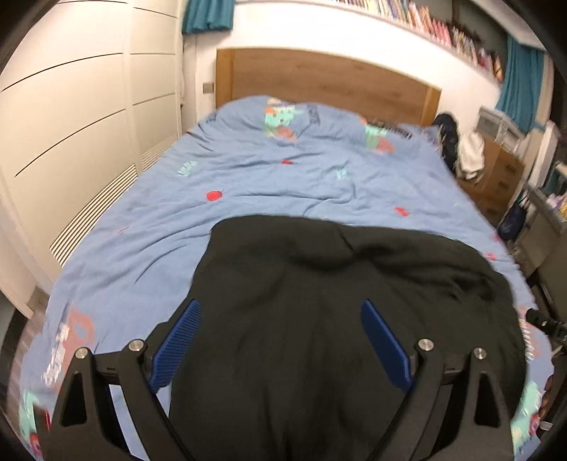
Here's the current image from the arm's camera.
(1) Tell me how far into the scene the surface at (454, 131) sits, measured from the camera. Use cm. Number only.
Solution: 104.9
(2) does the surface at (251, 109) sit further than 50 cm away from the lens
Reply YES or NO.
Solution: YES.
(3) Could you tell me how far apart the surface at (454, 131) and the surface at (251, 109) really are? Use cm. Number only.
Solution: 138.6
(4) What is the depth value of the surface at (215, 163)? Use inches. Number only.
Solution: 26.6
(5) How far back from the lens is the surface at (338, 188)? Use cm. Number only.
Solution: 61.6
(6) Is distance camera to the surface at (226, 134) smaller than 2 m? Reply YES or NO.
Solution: YES.
